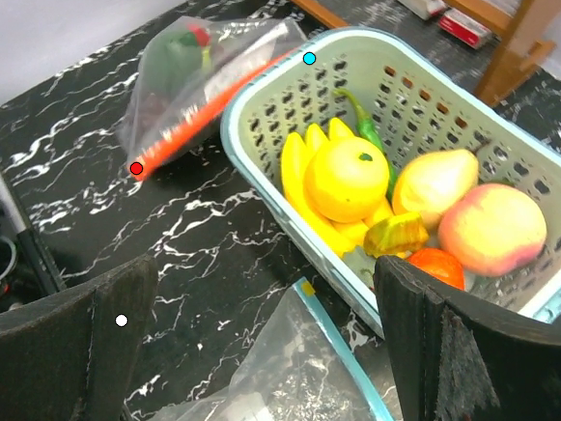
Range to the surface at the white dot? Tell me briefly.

Its depth is about 11.4 centimetres.

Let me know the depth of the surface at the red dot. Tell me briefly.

Its depth is about 32.0 centimetres.

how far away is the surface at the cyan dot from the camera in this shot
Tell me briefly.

It's about 35.6 centimetres away.

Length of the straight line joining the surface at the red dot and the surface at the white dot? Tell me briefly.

Around 22.9 centimetres, point to point.

